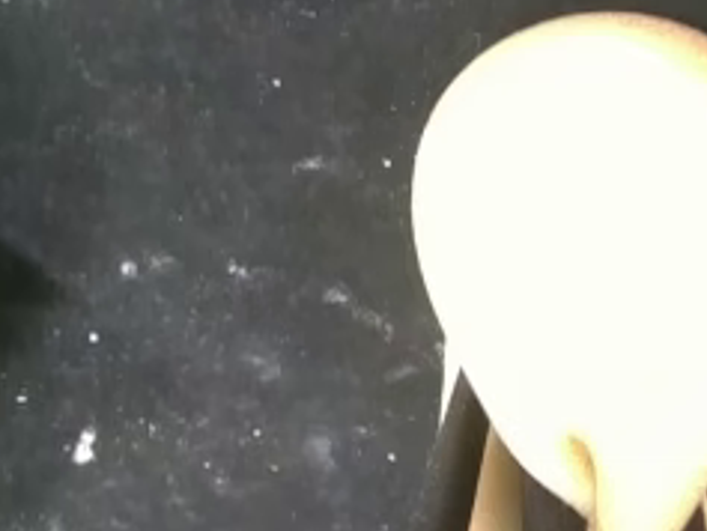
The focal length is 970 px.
### Between point [520, 425] and point [138, 144], which is further from where the shot was taken?
point [138, 144]

### At what distance from the camera does point [174, 463] appear, in cm?
around 15.8 cm

### how far between point [520, 425] and point [174, 463]
Give it in cm.
around 8.5 cm

### What depth would a depth sensor at the camera report for point [28, 198], in cm?
around 13.3 cm

### Which one's nearer, point [135, 392] or point [123, 28]?
point [123, 28]

### If I'm looking through this camera, how far away is point [493, 22], in cm?
around 10.6 cm

### How far is point [138, 144] to point [28, 198], in cm?
around 1.8 cm

### Measure point [135, 392] to point [123, 28], straight line. Give it in cm.
around 5.7 cm

